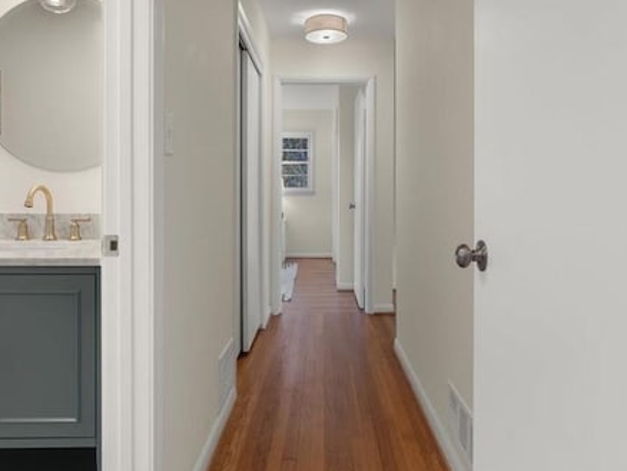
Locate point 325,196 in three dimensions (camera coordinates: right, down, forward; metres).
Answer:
(0.21, -0.64, 7.78)

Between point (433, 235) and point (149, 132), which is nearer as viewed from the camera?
point (149, 132)

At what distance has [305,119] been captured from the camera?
7671mm

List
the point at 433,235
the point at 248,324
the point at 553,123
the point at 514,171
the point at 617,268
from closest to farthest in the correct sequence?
the point at 617,268 → the point at 553,123 → the point at 514,171 → the point at 433,235 → the point at 248,324

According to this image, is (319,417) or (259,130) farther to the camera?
(259,130)

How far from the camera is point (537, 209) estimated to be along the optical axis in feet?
2.40

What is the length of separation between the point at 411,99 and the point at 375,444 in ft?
5.44

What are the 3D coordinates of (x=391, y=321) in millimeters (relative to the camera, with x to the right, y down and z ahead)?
(649, 699, 4014)

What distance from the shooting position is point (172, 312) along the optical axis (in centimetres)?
146

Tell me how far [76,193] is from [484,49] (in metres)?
1.71

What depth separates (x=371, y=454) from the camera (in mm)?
1967

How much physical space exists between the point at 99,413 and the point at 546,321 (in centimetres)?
129

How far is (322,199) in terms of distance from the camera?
778 cm

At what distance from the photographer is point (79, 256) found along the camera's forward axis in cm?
145

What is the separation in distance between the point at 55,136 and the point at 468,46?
5.48ft

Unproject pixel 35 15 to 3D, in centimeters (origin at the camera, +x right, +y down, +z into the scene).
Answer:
(-115, -91, 198)

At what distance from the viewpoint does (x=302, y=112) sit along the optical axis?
765 cm

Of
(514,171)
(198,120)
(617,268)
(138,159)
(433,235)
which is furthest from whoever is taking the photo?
(433,235)

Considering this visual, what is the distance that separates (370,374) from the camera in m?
2.81

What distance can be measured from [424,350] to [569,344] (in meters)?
1.70

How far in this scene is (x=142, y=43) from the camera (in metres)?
1.19

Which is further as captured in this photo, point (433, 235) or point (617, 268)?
point (433, 235)

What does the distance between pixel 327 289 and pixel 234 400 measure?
2952 mm
